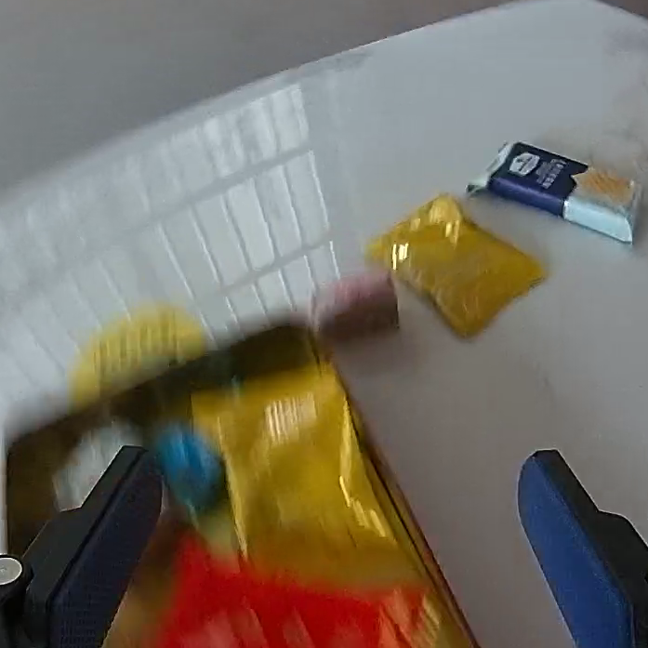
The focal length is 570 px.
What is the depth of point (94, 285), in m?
0.40
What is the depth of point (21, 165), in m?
1.01
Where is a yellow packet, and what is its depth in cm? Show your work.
Position in the image: (471, 273)
Opposite edges: (407, 219), (505, 304)
Size in pixels = √((505 - 407)² + (304 - 219)²) = 130 px
Real size ≈ 8.1 cm
Distance = focal length · real size / size in pixels = 570 · 8.1 / 130 = 35.5 cm
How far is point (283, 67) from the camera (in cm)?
119.4
